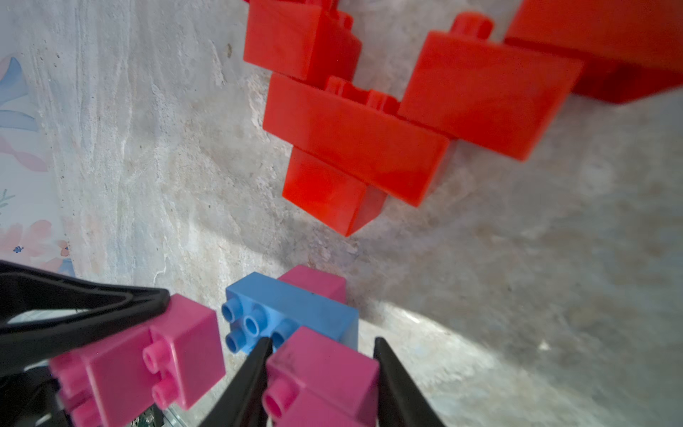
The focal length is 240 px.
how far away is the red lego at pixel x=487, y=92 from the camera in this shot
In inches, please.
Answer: 2.2 in
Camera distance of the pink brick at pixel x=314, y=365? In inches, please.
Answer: 3.0 in
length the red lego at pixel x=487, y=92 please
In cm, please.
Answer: 3.2 cm
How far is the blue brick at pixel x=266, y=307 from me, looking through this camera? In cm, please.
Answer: 10.4 cm
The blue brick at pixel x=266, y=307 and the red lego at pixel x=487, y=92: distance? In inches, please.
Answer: 4.0 in
